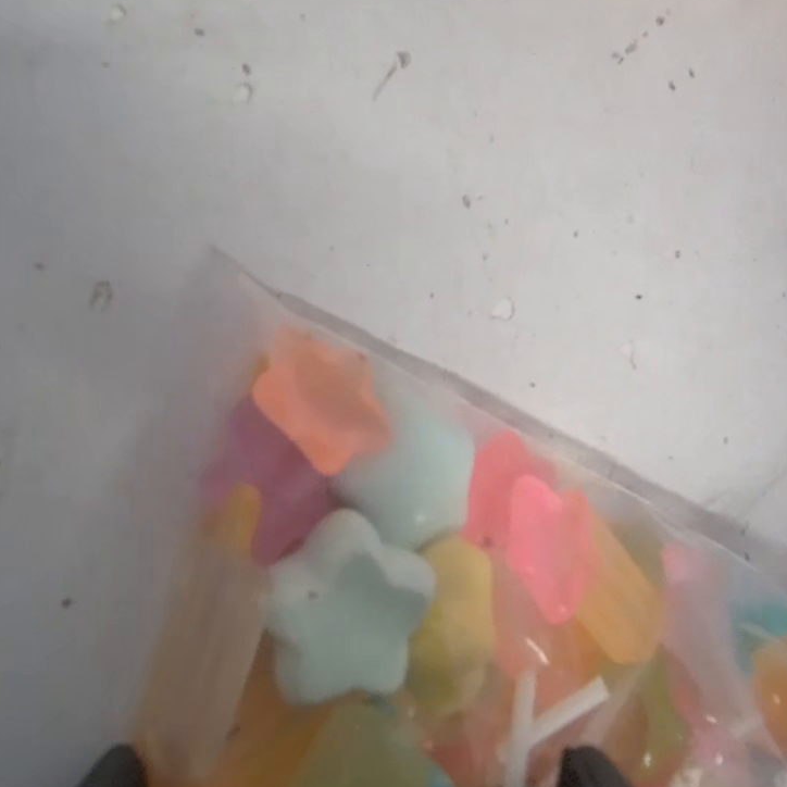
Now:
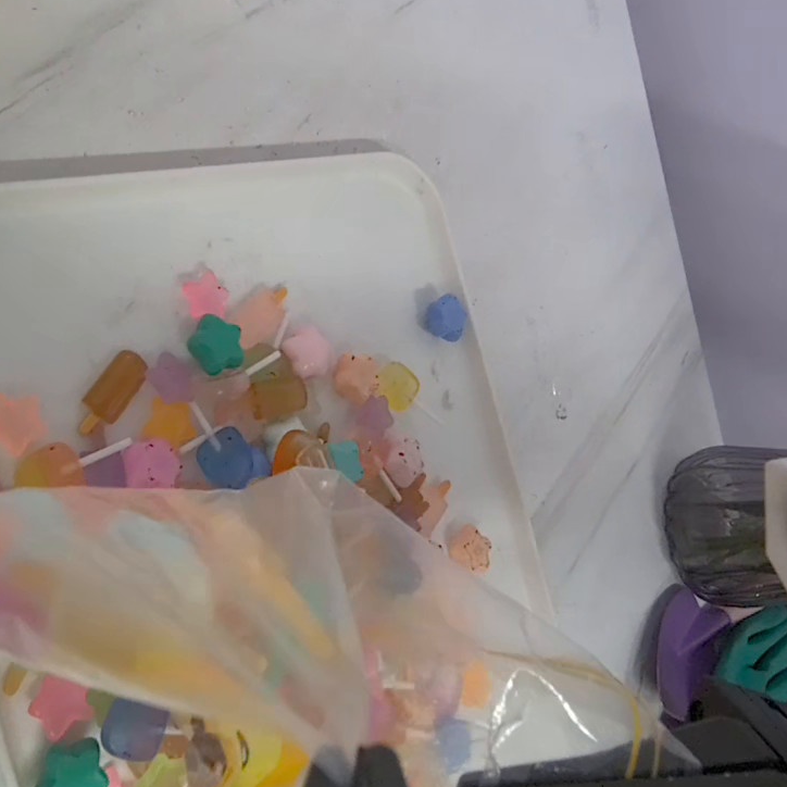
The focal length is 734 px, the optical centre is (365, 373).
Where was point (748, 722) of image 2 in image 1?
moved
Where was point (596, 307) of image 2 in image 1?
out of view
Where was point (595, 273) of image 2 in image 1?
out of view
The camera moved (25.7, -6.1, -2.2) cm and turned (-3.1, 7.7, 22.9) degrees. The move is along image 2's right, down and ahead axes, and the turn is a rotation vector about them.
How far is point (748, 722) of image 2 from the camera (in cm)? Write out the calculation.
Same point in image 1: it moved, so can't triangulate
Estimated depth ≈ 19.6 cm
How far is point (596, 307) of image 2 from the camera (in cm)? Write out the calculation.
Same point in image 1: out of view, so can't triangulate
Estimated depth ≈ 49.7 cm
